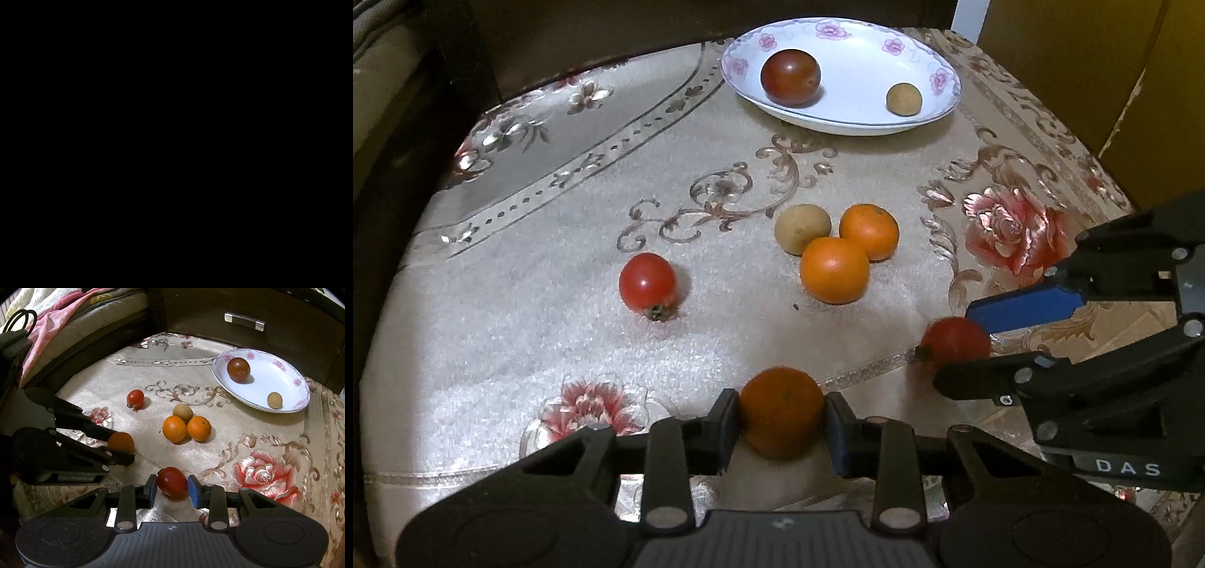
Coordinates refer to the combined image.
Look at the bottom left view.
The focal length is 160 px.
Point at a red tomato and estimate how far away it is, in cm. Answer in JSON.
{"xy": [172, 482], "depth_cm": 13.4}
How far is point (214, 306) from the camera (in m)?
0.258
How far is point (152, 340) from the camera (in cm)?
37.4
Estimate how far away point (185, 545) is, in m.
0.046
